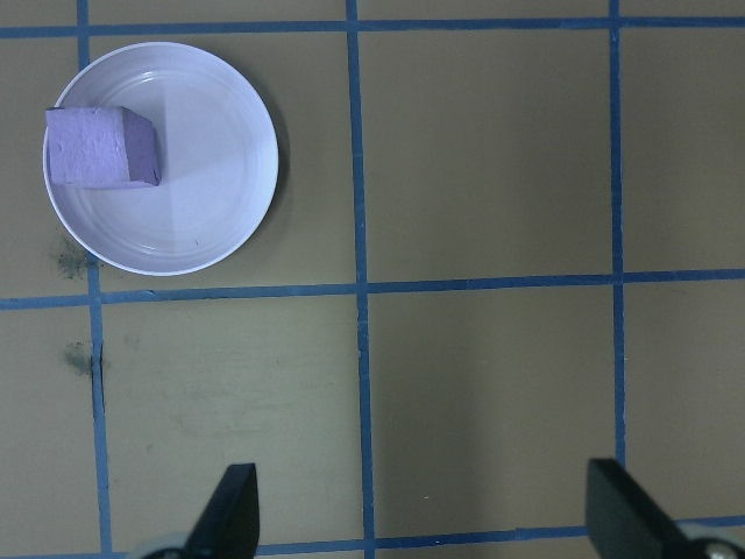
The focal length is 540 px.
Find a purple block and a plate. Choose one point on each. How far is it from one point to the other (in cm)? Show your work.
Purple block: pixel (99, 146), depth ≈ 41.8 cm
Plate: pixel (171, 227), depth ≈ 48.1 cm
Difference in the image plane ≈ 6.6 cm
Depth difference = 48.1 − 41.8 = 6.3 cm
Total distance = √(difference in the image plane² + depth difference²) = √(6.6² + 6.3²) = 9.1 cm
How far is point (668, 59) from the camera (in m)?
0.50
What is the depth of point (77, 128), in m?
0.42
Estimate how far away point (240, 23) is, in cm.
48.3
